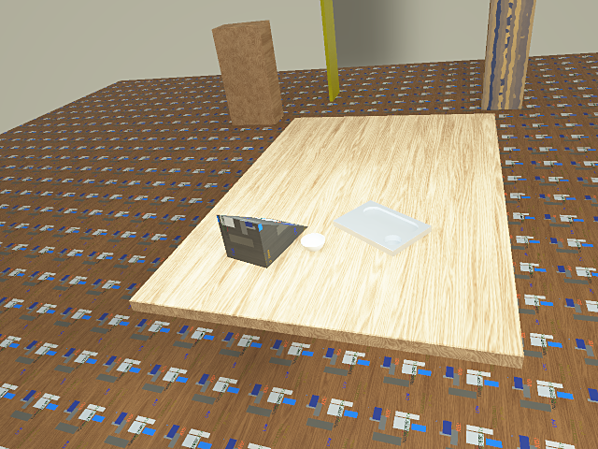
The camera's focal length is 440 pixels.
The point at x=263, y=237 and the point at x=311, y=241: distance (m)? 0.131m
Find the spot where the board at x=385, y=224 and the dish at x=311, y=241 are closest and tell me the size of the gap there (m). 0.059m
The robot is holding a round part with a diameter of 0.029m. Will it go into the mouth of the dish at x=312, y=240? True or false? true
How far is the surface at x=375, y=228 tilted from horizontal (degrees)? 0 degrees
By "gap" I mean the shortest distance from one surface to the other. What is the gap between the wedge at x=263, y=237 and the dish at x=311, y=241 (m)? 0.027m
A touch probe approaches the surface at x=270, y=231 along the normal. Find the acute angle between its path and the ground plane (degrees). 0 degrees
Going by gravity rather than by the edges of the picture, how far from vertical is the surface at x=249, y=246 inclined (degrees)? 0 degrees
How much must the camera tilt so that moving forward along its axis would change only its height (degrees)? 58 degrees
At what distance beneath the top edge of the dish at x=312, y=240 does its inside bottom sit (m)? 0.013m
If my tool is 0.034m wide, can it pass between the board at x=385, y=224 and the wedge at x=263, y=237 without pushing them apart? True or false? true
